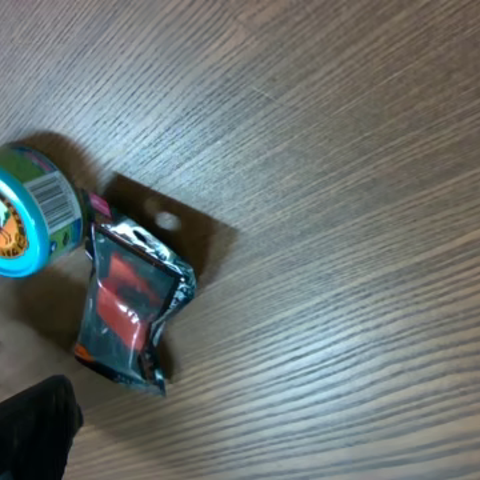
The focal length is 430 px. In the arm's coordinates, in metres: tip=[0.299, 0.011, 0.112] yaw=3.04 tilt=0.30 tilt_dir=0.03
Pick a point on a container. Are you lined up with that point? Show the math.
Container: pixel (8, 199)
Where the gripper would land: (363, 200)
Gap right in the picture ≈ -0.181 m
Gap up in the picture ≈ -0.010 m
Picture right, in the arm's axes = (cos(yaw), sin(yaw)) = (cos(3.04), sin(3.04)) = (-0.995, 0.101)
Picture up, in the arm's axes = (-sin(yaw), cos(yaw)) = (-0.101, -0.995)
Move = gap right × picture right + gap up × picture up = -0.181 × (-0.995, 0.101) + (-0.010) × (-0.101, -0.995) = (0.181, -0.008) m
Target = tip + move = (0.299, 0.011) + (0.181, -0.008) = (0.480, 0.003) m
Distance to move = √(0.181² + (-0.008)²) = 0.181 m
Lined up (within 0.02 m)? 0.181 ≥ 0.02, so no
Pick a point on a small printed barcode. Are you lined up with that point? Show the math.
Small printed barcode: pixel (50, 188)
Where the gripper would land: (363, 200)
Gap right in the picture ≈ -0.169 m
Gap up in the picture ≈ -0.009 m (measured in the arm's xy plane; from this camera angle, the point appears above the landing spot)
Picture right, in the arm's axes = (cos(yaw), sin(yaw)) = (cos(3.04), sin(3.04)) = (-0.995, 0.101)
Picture up, in the arm's axes = (-sin(yaw), cos(yaw)) = (-0.101, -0.995)
Move = gap right × picture right + gap up × picture up = -0.169 × (-0.995, 0.101) + (-0.009) × (-0.101, -0.995) = (0.169, -0.008) m
Target = tip + move = (0.299, 0.011) + (0.169, -0.008) = (0.468, 0.003) m
Distance to move = √(0.169² + (-0.008)²) = 0.169 m
Lined up (within 0.02 m)? 0.169 ≥ 0.02, so no
